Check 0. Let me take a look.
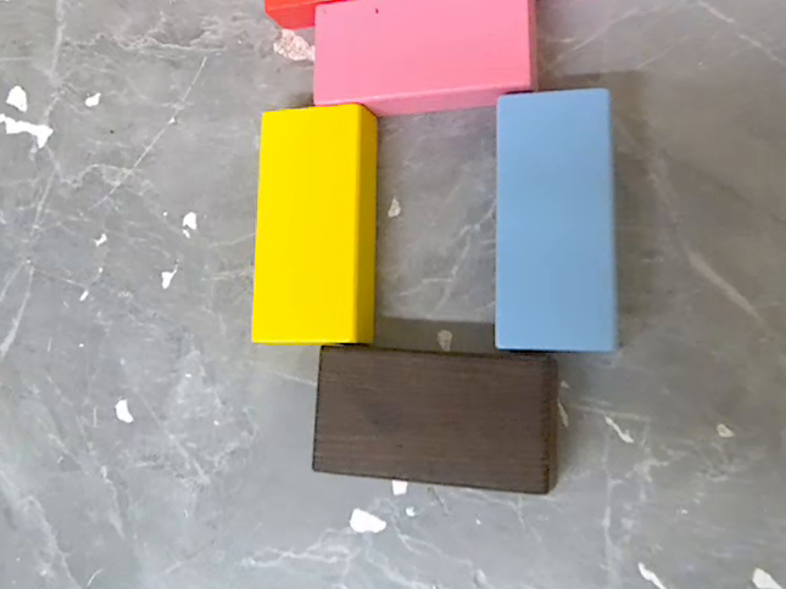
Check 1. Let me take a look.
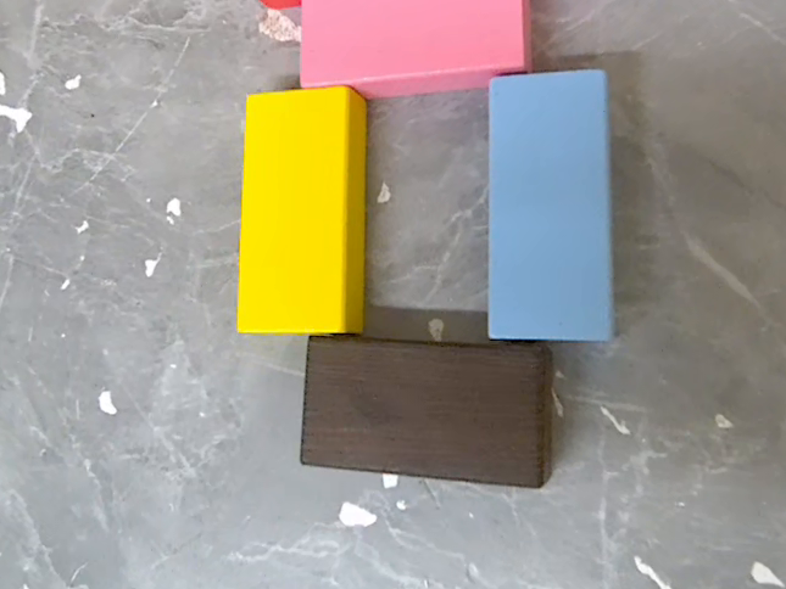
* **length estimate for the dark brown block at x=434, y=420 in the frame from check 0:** 5.8 centimetres.
